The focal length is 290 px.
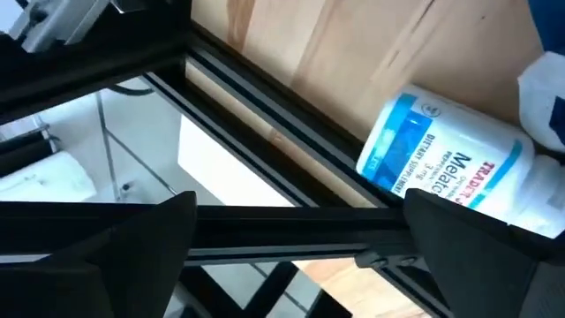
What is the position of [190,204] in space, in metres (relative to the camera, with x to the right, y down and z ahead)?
(-0.031, 0.016, 0.099)

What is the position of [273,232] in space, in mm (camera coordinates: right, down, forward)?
(-3, 32, 125)

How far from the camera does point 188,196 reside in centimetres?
10.0

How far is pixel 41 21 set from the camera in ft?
0.514

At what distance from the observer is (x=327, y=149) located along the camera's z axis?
0.191 metres

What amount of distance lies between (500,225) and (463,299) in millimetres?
23

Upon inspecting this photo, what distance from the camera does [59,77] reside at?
0.558 feet

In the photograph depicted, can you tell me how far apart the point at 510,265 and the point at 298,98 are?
16.4 centimetres

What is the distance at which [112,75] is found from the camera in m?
0.199

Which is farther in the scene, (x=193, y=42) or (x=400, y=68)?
(x=193, y=42)

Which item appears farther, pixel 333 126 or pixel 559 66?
pixel 333 126

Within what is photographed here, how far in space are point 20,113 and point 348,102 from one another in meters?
0.199

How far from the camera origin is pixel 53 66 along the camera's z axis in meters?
0.167

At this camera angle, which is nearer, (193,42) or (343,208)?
(343,208)

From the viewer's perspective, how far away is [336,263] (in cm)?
28.5

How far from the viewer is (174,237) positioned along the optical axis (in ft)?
0.287

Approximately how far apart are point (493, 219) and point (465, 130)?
68mm
